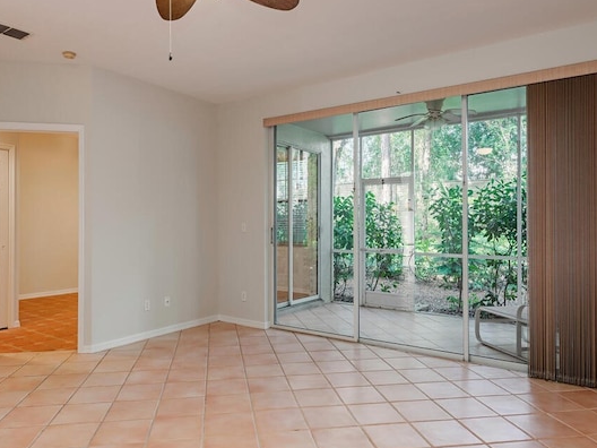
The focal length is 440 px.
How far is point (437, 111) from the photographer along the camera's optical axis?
4130 mm

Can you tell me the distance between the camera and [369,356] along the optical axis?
13.3ft

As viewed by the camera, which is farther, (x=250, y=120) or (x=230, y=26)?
(x=250, y=120)

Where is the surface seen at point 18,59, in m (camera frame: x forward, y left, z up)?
(3.92, 2.51, 1.48)

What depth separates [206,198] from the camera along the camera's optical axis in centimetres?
536

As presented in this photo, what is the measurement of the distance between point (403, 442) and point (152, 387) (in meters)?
1.85

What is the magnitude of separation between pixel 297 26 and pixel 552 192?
231cm

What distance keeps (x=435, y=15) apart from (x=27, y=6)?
282cm

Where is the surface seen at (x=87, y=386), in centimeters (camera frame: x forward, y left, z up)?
(325, 158, -121)

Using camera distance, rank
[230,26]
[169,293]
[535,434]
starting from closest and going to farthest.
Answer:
[535,434] → [230,26] → [169,293]

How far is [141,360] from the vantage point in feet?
12.7

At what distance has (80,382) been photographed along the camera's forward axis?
3317mm

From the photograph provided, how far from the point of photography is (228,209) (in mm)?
5422

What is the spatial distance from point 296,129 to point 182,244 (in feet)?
6.18

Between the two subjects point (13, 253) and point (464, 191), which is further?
point (13, 253)

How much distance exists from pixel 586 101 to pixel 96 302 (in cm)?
444

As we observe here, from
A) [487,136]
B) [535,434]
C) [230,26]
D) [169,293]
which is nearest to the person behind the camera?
[535,434]

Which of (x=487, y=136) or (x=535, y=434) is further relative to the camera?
(x=487, y=136)

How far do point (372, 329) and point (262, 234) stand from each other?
163 cm

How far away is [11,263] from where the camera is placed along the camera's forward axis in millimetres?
5057

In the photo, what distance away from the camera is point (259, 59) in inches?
157

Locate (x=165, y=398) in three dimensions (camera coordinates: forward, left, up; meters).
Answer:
(3.03, 0.92, -1.21)

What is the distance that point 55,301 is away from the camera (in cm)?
685
